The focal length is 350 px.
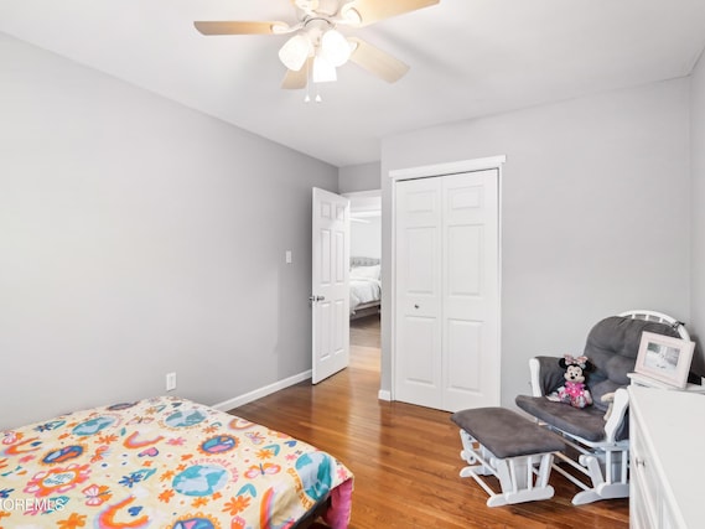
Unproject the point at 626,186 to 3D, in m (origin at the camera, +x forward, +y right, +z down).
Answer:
(2.59, 1.93, -0.55)

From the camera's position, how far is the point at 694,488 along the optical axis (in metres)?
0.86

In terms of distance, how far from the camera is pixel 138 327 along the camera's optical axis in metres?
2.43

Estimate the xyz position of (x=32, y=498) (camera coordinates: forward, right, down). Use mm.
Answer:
(1279, -1208, 883)

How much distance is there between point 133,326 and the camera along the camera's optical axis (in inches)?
94.4

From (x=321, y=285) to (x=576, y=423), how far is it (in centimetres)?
257

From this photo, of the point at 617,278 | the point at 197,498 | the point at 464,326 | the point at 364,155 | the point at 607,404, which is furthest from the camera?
the point at 364,155

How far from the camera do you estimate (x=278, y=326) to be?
3.67 meters

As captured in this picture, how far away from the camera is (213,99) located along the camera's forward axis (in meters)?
2.66

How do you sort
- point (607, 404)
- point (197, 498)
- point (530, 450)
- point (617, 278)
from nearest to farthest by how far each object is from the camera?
point (197, 498), point (530, 450), point (607, 404), point (617, 278)

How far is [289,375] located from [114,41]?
3169mm

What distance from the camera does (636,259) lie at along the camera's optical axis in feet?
8.41

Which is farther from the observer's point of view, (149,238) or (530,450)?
(149,238)

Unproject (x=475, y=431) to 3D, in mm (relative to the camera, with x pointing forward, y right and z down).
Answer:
(2052, 695, 955)

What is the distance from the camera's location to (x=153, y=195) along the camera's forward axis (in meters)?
2.52

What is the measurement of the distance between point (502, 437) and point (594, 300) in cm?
138

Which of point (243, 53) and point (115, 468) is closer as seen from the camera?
point (115, 468)

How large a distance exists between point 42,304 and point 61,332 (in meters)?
0.20

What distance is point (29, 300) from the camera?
6.27 feet

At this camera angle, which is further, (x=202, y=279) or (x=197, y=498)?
(x=202, y=279)

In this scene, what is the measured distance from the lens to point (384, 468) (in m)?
2.29

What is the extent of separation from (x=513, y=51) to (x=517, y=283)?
5.47 feet

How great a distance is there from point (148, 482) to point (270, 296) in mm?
2235
